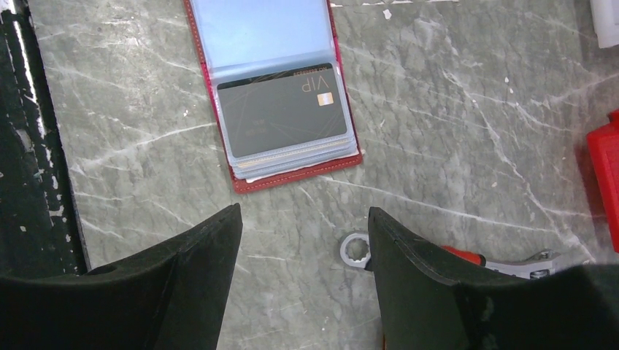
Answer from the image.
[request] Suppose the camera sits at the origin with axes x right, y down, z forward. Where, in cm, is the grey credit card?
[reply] (-2.3, -4.4, 22.9)
